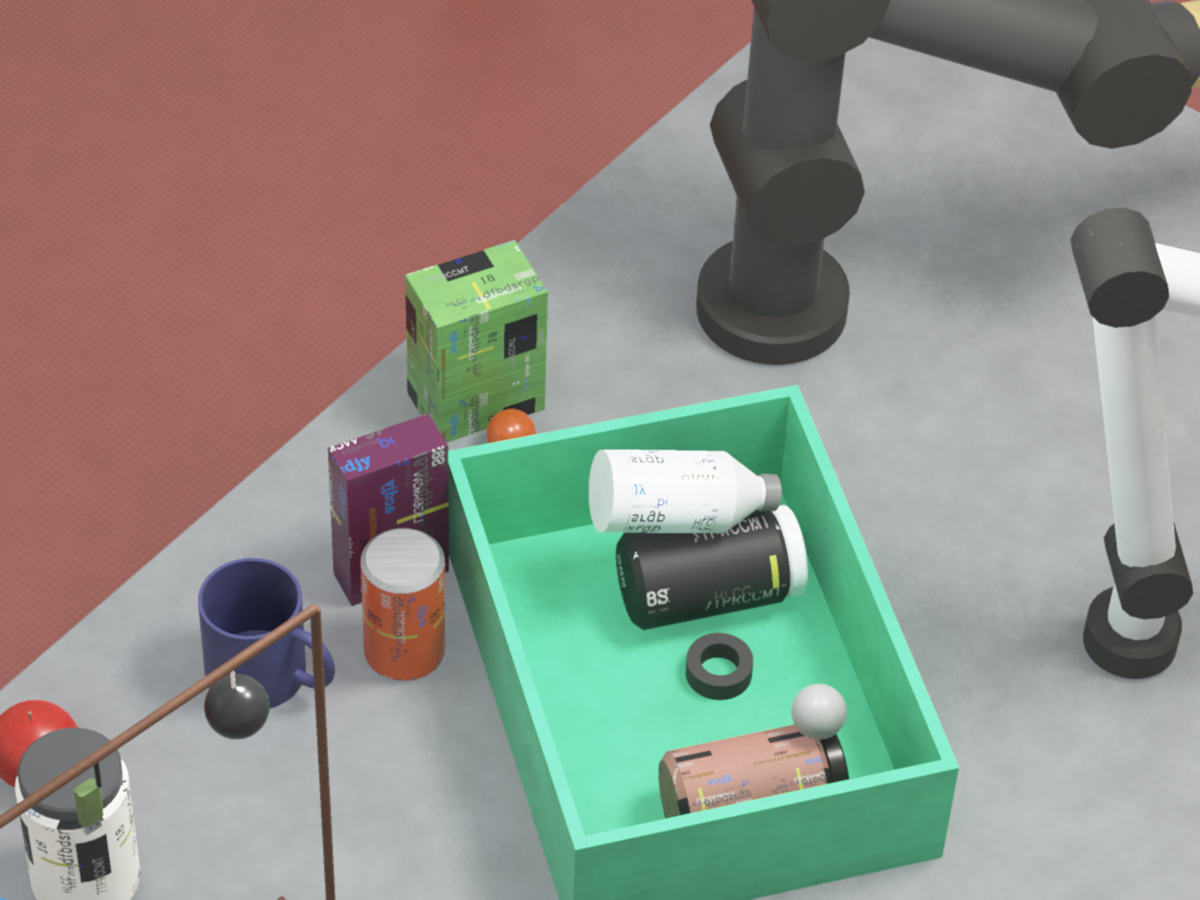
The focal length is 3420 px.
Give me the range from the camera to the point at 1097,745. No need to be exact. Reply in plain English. Roughly 2.7 metres from the viewpoint.
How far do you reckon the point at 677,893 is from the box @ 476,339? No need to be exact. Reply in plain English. Looks like 0.5 metres.
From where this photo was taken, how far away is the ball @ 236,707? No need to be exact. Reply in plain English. About 2.2 metres.
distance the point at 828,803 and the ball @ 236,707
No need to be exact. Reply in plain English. My estimate is 0.5 metres.
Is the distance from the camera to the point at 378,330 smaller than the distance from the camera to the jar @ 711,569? No.
